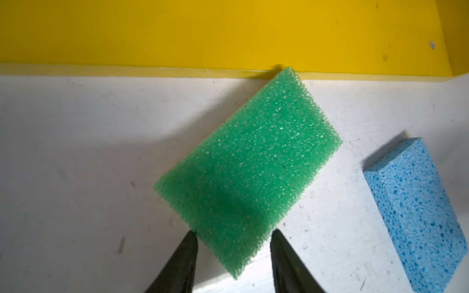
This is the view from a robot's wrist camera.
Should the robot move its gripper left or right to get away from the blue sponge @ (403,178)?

left

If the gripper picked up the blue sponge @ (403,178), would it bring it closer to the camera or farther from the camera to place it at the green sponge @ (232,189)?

closer

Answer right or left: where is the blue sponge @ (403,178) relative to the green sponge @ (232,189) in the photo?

right

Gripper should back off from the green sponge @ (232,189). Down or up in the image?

down

